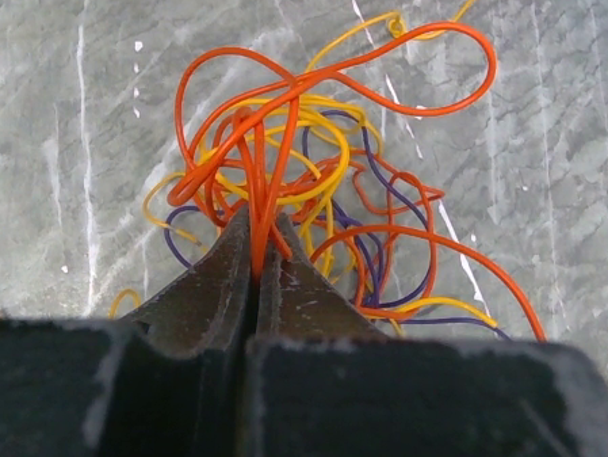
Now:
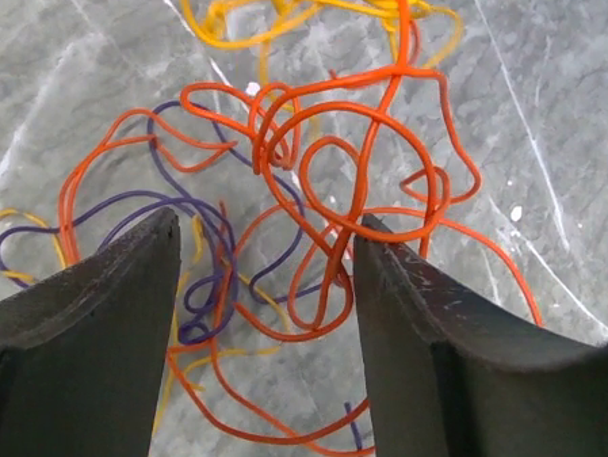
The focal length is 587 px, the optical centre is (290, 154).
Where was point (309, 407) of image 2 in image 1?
hidden
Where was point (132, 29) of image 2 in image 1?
[319, 31]
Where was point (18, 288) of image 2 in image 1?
[173, 248]
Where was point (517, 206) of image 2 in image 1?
out of view
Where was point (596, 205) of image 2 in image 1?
out of view
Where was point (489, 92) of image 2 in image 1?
out of view
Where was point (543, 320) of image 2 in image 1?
out of view
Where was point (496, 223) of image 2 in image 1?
out of view
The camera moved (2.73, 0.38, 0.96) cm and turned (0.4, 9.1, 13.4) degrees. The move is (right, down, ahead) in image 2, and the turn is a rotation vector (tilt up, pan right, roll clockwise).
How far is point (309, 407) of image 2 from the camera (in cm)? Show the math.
Match in image 1: hidden, so can't triangulate
Depth by eye: about 23.1 cm
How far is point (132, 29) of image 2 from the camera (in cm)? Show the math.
Match in image 1: (319, 31)
Lens distortion: small
Without the rotation = (319, 31) rotated by (-0.4, -9.1, -13.4) degrees = (197, 42)
Disparity in x = 197 - 132 = 65 px
Pixels from centre = 197 - 290 = -93 px
Depth = (focal length * move right - pixels from centre * move ahead) / disparity = (587 * 2.73 - (-93) * 0.96) / 65 = (1602.51 - (-89.28)) / 65 = 1691.79 / 65 = 26.0 cm
